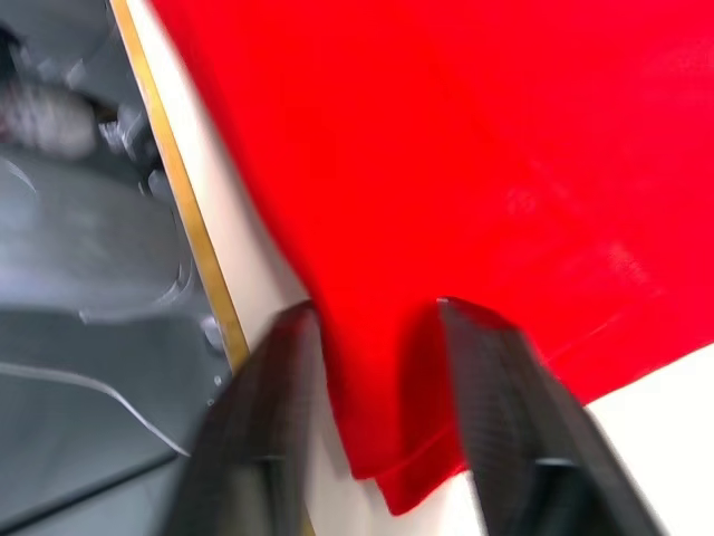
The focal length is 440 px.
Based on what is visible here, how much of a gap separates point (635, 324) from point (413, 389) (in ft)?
0.185

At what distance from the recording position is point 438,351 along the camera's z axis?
10.1cm

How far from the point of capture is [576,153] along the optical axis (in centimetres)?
11.5

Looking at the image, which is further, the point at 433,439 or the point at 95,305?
the point at 95,305

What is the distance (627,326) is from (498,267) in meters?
0.034

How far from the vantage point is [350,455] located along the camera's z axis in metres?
0.098

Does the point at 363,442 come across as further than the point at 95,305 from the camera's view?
No

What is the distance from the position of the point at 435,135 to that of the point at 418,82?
0.65 inches

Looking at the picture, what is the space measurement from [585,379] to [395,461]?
48 millimetres

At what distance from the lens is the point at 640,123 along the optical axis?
0.379 ft

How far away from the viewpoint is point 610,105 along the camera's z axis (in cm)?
11.7

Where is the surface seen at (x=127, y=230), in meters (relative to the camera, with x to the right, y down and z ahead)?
(-0.153, -0.023, 0.287)

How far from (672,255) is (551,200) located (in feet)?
0.104

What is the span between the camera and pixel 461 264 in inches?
4.18

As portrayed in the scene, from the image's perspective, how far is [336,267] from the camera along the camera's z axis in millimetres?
103

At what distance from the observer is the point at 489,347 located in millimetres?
74

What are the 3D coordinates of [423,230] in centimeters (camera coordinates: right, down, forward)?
(1.6, -0.8, 10.7)

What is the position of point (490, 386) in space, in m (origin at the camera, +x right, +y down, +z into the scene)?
(0.021, 0.020, 0.072)

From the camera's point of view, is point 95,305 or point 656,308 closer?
point 656,308

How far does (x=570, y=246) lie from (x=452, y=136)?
4.1cm

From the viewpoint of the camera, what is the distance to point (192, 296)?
336 millimetres
